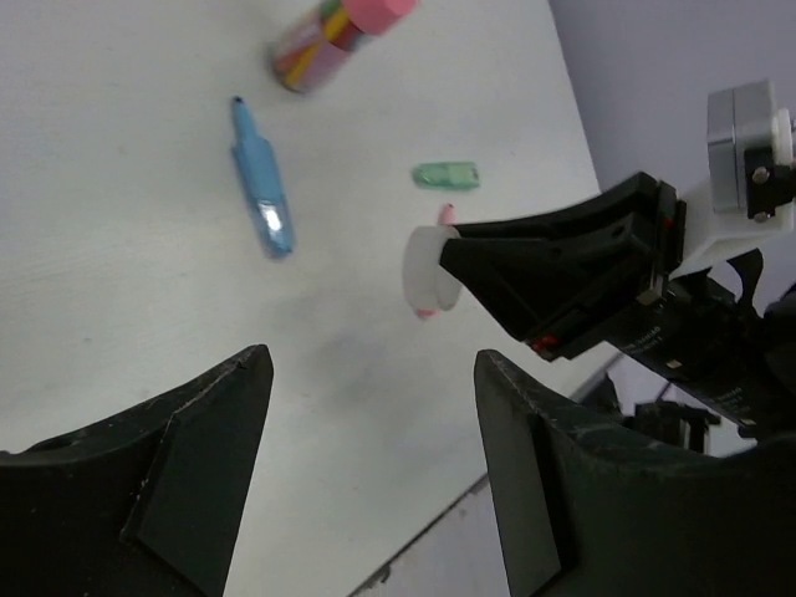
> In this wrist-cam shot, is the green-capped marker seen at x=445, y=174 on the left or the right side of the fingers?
Right.
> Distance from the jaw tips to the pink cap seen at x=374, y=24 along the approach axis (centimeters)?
24.7 cm.
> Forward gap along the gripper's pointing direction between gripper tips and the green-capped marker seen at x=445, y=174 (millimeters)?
314 mm.
